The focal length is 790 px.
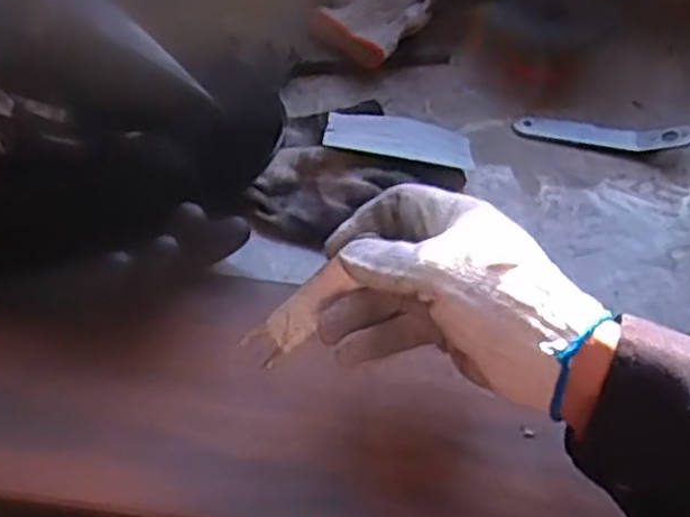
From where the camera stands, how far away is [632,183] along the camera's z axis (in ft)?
1.793

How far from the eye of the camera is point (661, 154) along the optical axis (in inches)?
22.01

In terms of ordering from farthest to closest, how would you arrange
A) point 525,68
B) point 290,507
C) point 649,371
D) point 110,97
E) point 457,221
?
point 525,68 > point 110,97 > point 290,507 > point 457,221 > point 649,371

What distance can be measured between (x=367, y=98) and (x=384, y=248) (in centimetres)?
24.6

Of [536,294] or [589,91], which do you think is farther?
[589,91]

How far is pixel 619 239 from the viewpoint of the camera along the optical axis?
1.669ft

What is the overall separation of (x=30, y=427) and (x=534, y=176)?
0.357 meters

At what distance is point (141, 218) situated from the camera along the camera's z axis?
19.29 inches

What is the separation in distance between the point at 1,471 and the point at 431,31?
16.64 inches

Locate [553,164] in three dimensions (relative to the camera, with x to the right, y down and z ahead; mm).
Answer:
(146, -66, 558)

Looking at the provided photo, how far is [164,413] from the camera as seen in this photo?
1.384 ft

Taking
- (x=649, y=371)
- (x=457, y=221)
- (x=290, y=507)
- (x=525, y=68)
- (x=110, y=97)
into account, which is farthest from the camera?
(x=525, y=68)

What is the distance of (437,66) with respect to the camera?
23.82 inches

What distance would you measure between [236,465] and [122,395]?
7.7 cm

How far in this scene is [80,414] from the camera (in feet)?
1.394

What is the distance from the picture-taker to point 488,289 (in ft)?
1.087

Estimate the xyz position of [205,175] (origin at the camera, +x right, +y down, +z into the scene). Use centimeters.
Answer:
(-8.7, -5.2, 49.9)

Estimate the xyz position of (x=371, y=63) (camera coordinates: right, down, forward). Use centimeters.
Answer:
(2.0, -14.7, 60.5)

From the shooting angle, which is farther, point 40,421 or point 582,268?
point 582,268

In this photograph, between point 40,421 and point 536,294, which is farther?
point 40,421

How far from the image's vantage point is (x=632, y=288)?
1.585 ft

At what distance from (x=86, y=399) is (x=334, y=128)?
0.773 ft

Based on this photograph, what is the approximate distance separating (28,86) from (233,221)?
0.134 m
